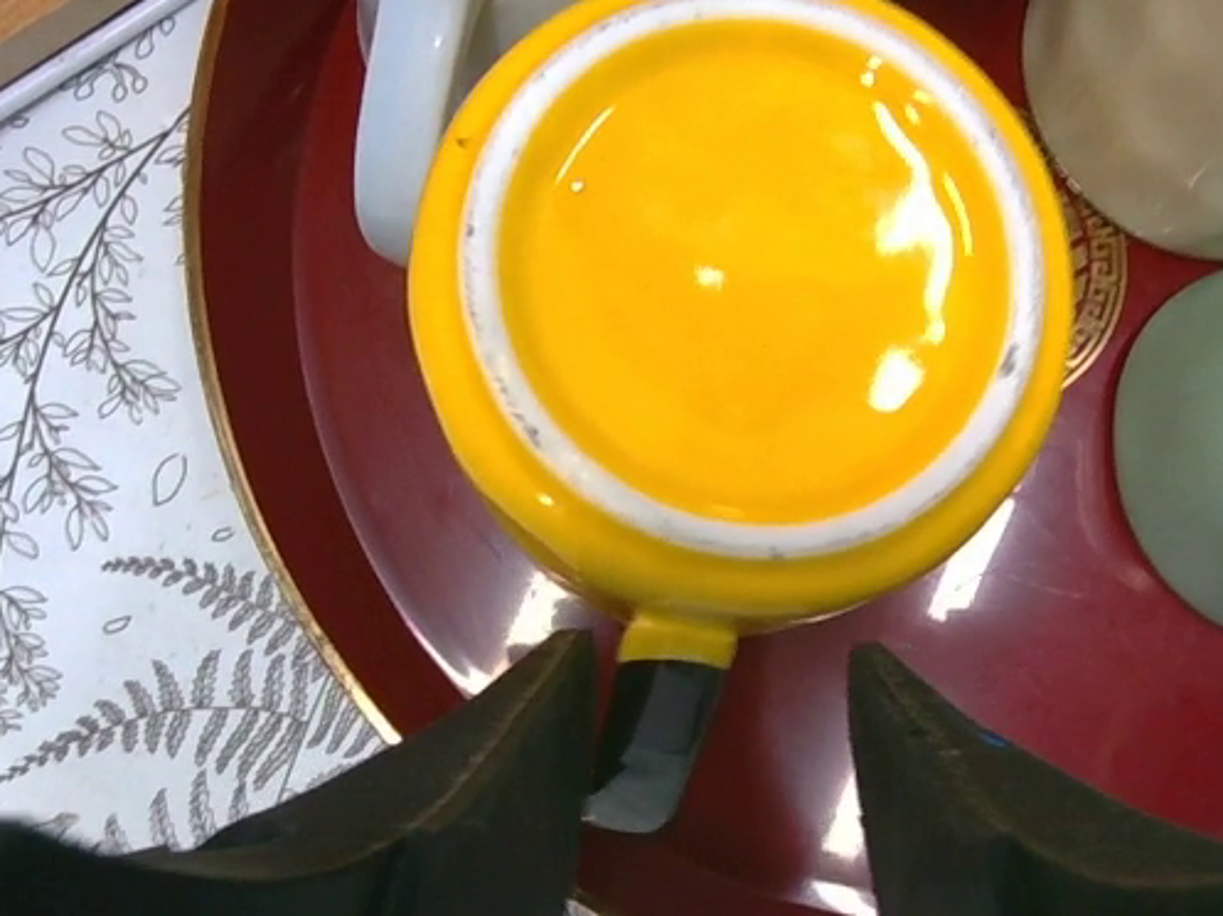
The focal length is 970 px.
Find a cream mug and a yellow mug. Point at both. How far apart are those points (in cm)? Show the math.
Cream mug: at (444, 3), depth ≈ 13.5 cm
Yellow mug: at (739, 262), depth ≈ 11.2 cm
Gap across the image ≈ 6.0 cm
Depth gap = 13.5 - 11.2 = 2.3 cm
Total distance = √(gap across the image² + depth gap²) = √(6.0² + 2.3²) = 6.4 cm
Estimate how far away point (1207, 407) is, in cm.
18.1
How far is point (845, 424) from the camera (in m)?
0.111
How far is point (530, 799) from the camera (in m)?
0.105
